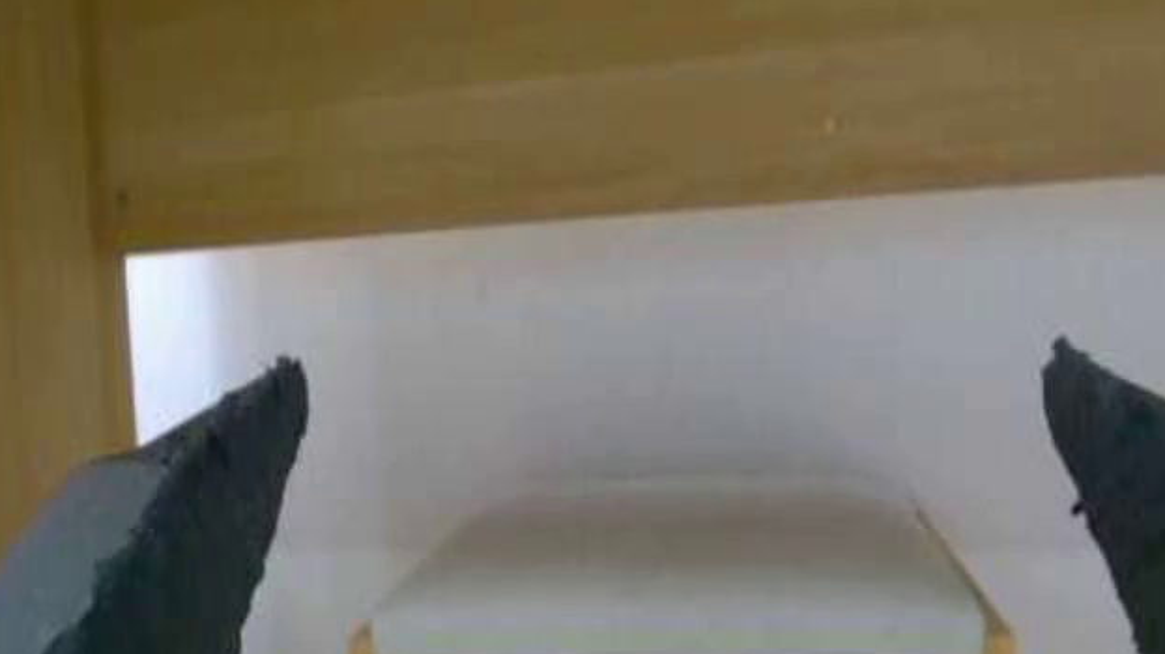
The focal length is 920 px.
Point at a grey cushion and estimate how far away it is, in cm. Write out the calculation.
Pixel: (659, 574)
Edges: (414, 574), (958, 574)
Apparent size = 958 - 414 = 544 px
Physical size ≈ 30.4 cm
Depth = focal length × physical size / apparent size = 920 × 30.4 / 544 = 51.4 cm
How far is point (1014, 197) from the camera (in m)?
0.66
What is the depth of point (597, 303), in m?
0.74
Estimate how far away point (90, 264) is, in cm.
69.1
